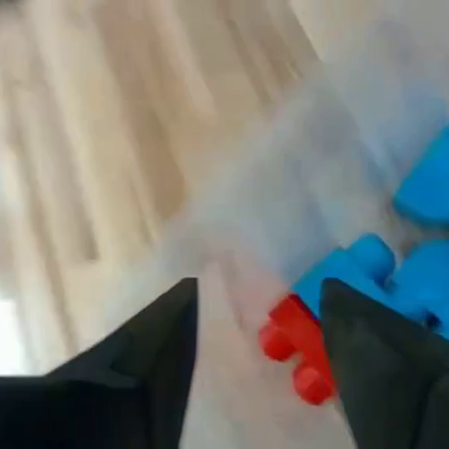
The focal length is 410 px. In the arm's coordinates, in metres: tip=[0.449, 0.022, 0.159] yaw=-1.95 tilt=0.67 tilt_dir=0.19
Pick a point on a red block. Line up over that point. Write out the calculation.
Red block: at (294, 319)
Spot straight below the gripper: (344, 305)
Offset right in the image ≈ -0.020 m
Offset up in the image ≈ -0.008 m
Image right, in the arm's axes = (cos(yaw), sin(yaw)) = (cos(-1.95), sin(-1.95)) = (-0.370, -0.929)
Image up, in the arm's axes = (-sin(yaw), cos(yaw)) = (0.929, -0.370)
Move = offset right * image right + offset up * image up = -0.020 * (-0.370, -0.929) + (-0.008) * (0.929, -0.370) = (0.000, 0.022) m
Goal = tip + move = (0.449, 0.022) + (0.000, 0.022) = (0.449, 0.044) m
Length of the move = sqrt(0.000^2 + 0.022^2) = 0.022 m
Lined up before the move (within 0.02 m)? 0.022 >= 0.02, so no
